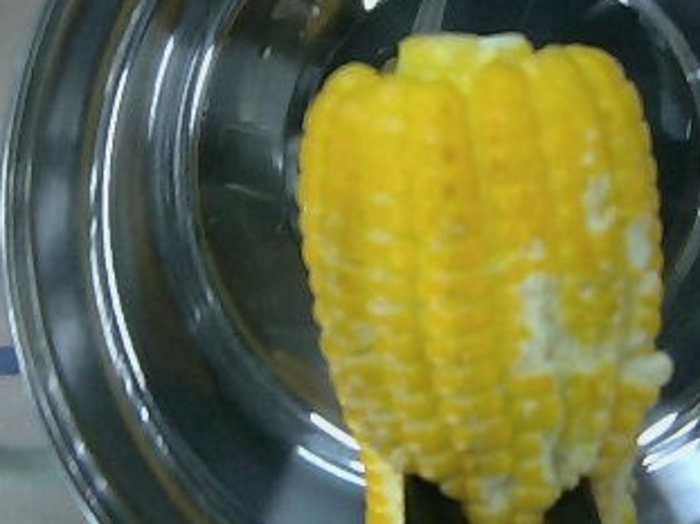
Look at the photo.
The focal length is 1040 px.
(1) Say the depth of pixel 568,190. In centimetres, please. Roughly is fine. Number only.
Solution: 13
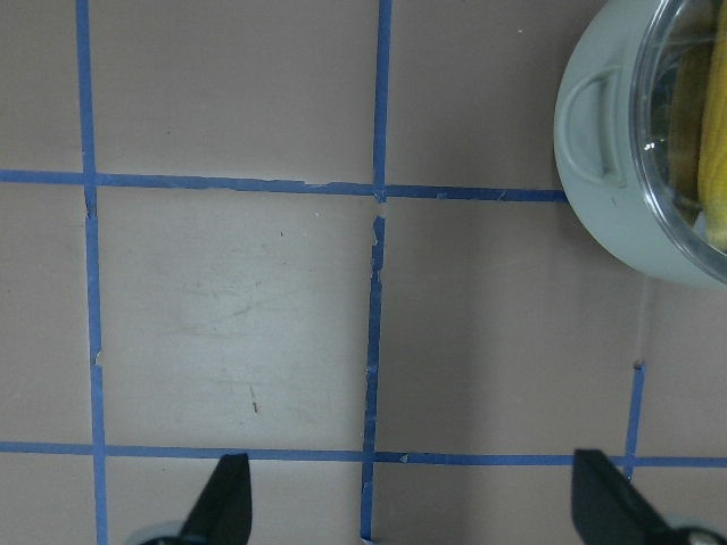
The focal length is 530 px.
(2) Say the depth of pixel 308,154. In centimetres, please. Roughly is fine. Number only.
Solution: 43
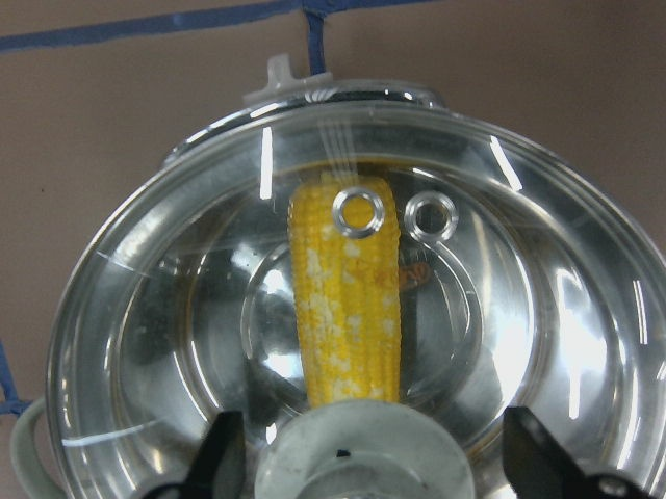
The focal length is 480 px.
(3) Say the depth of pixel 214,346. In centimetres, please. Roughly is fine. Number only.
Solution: 28
